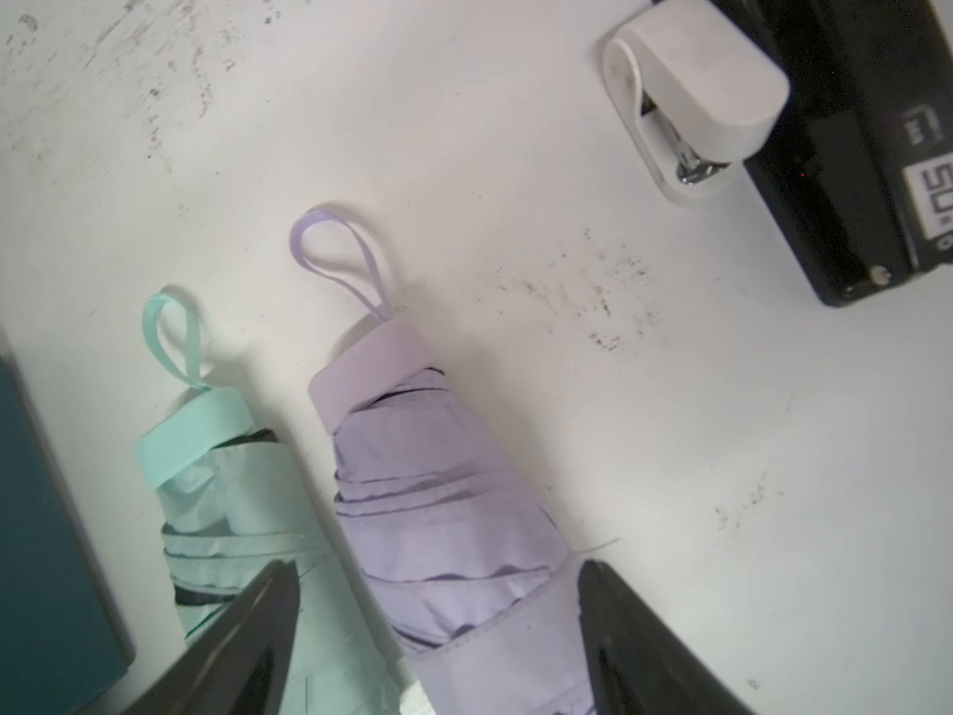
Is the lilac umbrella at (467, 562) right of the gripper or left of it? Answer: Right.
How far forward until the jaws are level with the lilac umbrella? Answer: Roughly 2.9cm.
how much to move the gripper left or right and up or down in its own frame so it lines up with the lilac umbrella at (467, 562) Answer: 1.2cm right and 2.9cm down.
